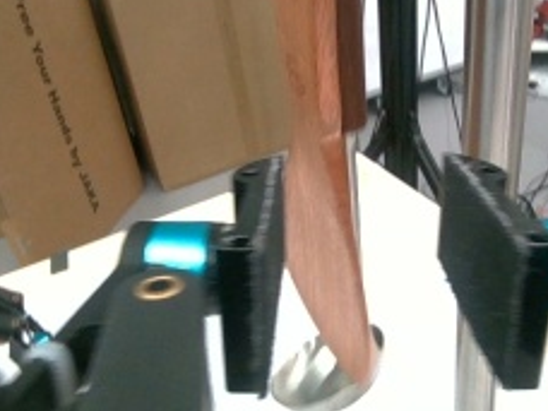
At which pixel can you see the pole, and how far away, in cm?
[501, 37], 13.8 cm

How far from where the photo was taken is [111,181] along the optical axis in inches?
71.95

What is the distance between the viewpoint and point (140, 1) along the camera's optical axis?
5.447 ft

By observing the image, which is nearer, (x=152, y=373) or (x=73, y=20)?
(x=152, y=373)

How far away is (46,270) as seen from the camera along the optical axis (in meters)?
0.66

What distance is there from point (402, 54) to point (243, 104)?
30.40 inches

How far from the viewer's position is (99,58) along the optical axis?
5.757 ft

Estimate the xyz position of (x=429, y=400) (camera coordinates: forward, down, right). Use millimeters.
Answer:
(415, 155, 124)

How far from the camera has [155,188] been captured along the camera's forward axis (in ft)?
6.66

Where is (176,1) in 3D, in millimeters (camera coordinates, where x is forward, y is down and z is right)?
(1715, -676, -320)

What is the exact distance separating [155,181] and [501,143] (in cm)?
198.7

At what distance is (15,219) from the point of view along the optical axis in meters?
1.43

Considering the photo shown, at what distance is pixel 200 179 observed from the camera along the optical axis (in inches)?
80.40

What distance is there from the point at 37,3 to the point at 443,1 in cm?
166.4

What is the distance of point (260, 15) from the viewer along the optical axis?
188.7cm

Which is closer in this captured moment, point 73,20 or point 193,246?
point 193,246

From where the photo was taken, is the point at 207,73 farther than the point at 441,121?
No

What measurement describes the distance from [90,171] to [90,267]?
114.3cm

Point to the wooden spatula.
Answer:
[323,133]
